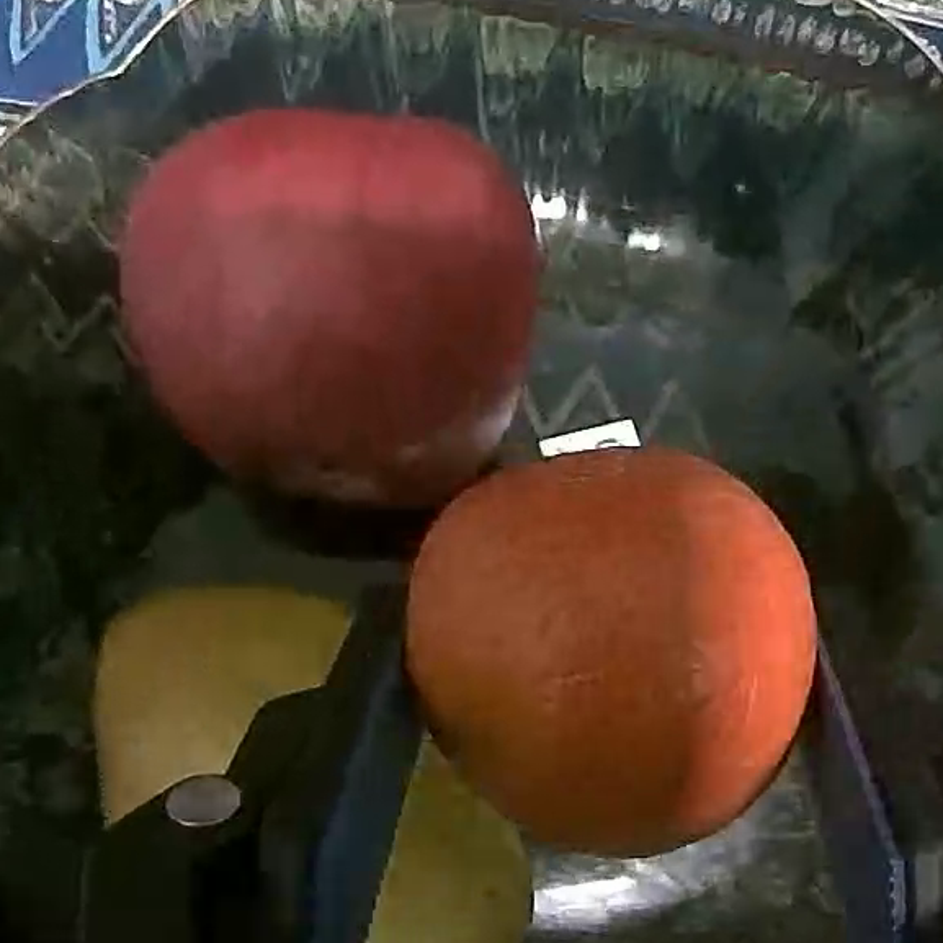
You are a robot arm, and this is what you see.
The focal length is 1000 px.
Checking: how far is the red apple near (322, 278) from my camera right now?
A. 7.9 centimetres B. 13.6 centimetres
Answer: B
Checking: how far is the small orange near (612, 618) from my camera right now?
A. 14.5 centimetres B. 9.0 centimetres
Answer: B
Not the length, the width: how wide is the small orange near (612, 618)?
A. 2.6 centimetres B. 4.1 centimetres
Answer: B
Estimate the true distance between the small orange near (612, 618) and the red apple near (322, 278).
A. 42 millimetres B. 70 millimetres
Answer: B
